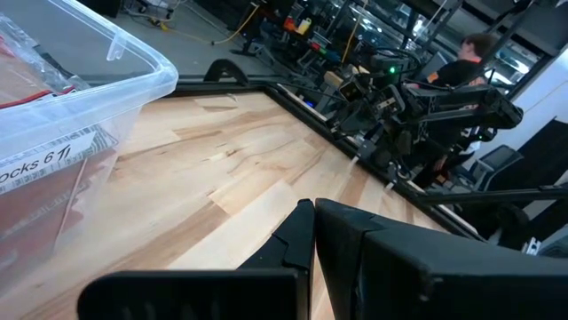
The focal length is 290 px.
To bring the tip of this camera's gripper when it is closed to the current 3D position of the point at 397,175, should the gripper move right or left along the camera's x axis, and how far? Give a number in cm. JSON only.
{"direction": "right", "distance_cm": 27.8}

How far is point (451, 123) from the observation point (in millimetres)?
666

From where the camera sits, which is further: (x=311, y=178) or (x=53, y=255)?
(x=311, y=178)

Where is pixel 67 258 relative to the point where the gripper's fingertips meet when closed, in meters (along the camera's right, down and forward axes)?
(-0.167, 0.049, 0.094)

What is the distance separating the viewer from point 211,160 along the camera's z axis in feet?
1.41

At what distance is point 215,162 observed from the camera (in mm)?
432

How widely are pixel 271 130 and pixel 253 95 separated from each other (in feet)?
0.68

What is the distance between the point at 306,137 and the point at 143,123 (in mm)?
465

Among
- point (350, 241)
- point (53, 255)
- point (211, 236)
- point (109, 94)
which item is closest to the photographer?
point (350, 241)

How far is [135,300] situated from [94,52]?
24.5 centimetres

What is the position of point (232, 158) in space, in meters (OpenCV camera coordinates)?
(-0.089, -0.008, 0.469)

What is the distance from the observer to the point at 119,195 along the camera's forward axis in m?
0.28

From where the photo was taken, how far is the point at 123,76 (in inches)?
8.68

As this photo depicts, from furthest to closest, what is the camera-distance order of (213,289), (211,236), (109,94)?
1. (211,236)
2. (109,94)
3. (213,289)

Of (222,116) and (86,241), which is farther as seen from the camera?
(222,116)

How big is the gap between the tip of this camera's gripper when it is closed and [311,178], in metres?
0.47

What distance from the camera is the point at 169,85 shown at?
20.1cm

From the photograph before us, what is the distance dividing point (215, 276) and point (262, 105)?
2.621 ft

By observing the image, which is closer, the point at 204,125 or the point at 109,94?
the point at 109,94

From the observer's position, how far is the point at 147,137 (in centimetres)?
38.7

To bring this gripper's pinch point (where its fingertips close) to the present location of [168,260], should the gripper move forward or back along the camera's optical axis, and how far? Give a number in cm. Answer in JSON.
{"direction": "forward", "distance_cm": 13.9}

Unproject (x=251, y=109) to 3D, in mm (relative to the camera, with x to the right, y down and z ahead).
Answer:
(-88, -135, 724)

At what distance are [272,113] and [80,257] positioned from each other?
63.6 cm

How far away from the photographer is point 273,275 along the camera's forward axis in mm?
35

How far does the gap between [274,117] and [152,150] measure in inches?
17.57

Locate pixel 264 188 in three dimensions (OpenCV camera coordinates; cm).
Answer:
(-3.5, 3.9, 44.7)

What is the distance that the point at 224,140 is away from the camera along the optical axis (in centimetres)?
50.3
